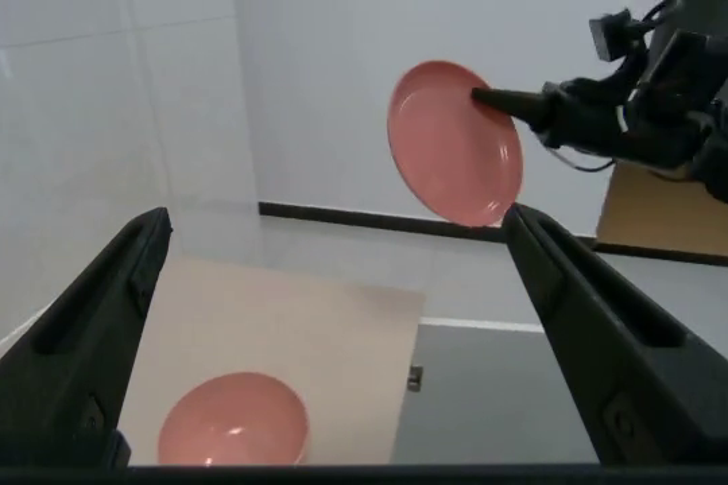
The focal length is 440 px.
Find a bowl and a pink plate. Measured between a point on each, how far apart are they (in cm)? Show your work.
Bowl: at (232, 421), depth ≈ 49.3 cm
Pink plate: at (450, 142), depth ≈ 48.3 cm
Difference in the image plane ≈ 39.1 cm
Depth difference = 49.3 − 48.3 = 1.0 cm
Distance = √(difference in the image plane² + depth difference²) = √(39.1² + 1.0²) = 39.1 cm
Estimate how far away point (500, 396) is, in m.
0.728
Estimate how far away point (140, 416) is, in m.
0.538
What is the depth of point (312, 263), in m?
1.871
